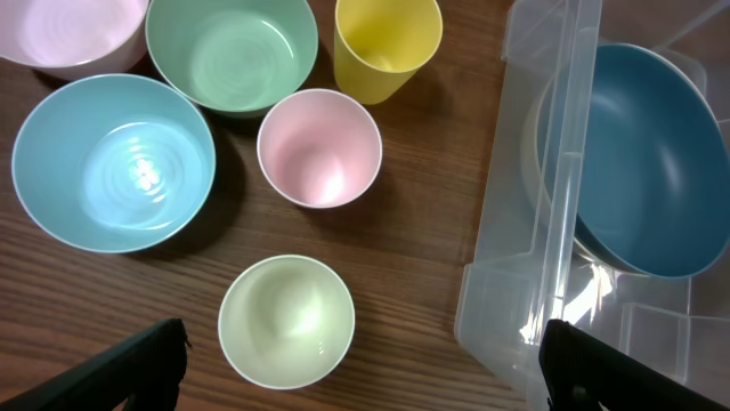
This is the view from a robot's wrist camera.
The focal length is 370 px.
Of the yellow cup at pixel (388, 46) and the pink cup at pixel (317, 148), the one with less distance to the fingertips is the pink cup.
The sideways correction needed to align the end effector with the green bowl at pixel (232, 51) is 11.2 centimeters to the left.
Relative to the jaws, the side-to-side position of the pale green cup at pixel (285, 320) is 6.2 centimeters to the left.
Pointing the fingers straight at the pink bowl at pixel (69, 27) calls for a shift of 23.0 centimeters to the left and 7.1 centimeters up.
I need to move sideways to line up with the light blue bowl at pixel (112, 160), and the move is 19.1 centimeters to the left.
To be level with the pale green cup at pixel (285, 320), the gripper must still advance 14.7 centimeters.
